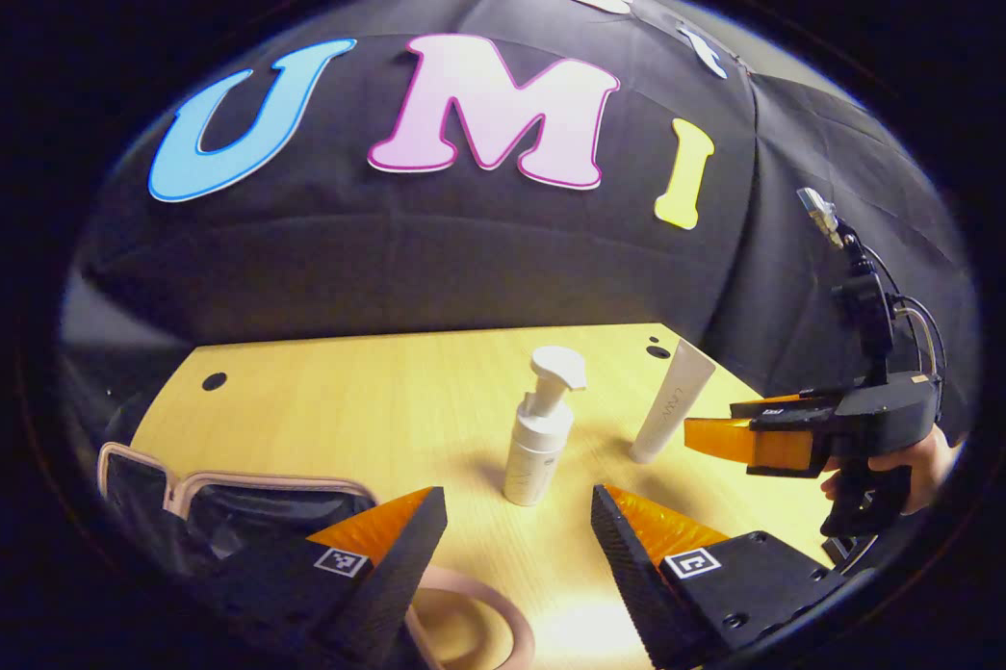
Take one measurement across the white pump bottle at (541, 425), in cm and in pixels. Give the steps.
Actual span ~ 4.1 cm
Edge pixels: (516, 419), (568, 433)
Span in the image = sqrt((568 - 516)**2 + (433 - 419)**2) = 54 px
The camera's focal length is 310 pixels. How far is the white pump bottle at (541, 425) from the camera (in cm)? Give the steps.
Distance from the camera = focal length * actual span / span in the image = 310 * 4.1 / 54 = 23.5 cm
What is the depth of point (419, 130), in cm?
28.5
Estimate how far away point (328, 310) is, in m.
0.434
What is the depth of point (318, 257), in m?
0.362
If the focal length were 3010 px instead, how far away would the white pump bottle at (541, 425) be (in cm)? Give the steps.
Distance from the camera = focal length * actual span / span in the image = 3010 * 4.1 / 54 = 228.5 cm
